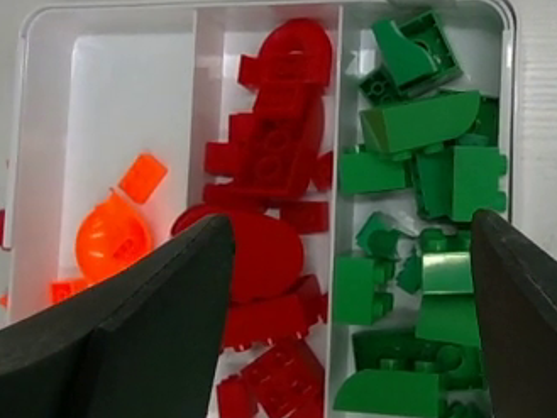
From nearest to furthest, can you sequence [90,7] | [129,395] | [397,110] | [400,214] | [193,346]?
[129,395], [193,346], [397,110], [400,214], [90,7]

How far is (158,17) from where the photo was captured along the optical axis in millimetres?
366

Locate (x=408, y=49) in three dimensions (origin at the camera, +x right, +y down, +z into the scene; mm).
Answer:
(59, -73, 297)

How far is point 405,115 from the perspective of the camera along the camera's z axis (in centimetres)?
27.8

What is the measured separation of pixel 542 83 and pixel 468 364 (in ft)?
0.468

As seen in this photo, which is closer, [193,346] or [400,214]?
[193,346]

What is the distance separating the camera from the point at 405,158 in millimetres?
283

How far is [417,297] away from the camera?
335 mm

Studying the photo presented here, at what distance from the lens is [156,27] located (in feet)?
1.253

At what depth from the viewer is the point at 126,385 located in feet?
0.303

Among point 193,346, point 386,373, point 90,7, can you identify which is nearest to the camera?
point 193,346

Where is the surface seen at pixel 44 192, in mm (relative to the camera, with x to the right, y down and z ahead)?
(-132, -11, 404)

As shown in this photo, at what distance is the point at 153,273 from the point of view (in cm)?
11.2

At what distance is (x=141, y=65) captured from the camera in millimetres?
397

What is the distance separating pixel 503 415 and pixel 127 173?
1.009 feet

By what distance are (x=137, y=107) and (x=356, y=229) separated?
14.8 centimetres

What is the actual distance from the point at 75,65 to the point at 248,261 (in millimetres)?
177

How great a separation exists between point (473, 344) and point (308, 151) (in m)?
0.121

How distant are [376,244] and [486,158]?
0.233ft

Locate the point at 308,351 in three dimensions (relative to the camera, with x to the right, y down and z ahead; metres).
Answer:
(0.017, 0.073, 0.354)

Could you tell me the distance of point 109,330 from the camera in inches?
3.49

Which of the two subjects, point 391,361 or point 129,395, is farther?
point 391,361

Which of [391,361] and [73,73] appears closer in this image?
[391,361]
